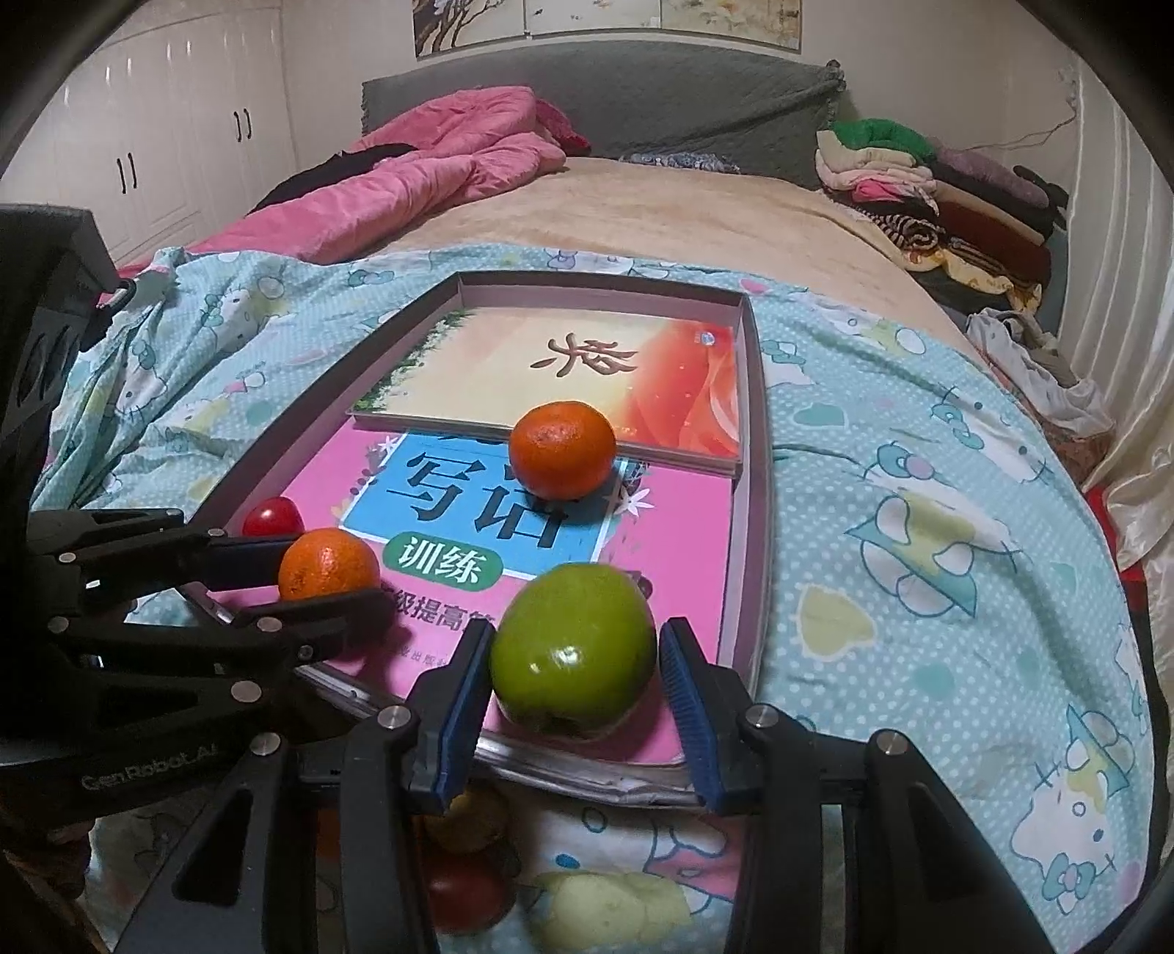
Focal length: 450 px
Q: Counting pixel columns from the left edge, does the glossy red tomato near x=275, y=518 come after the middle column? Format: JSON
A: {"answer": "no"}
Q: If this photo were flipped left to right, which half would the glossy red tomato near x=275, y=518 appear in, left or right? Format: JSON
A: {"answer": "right"}
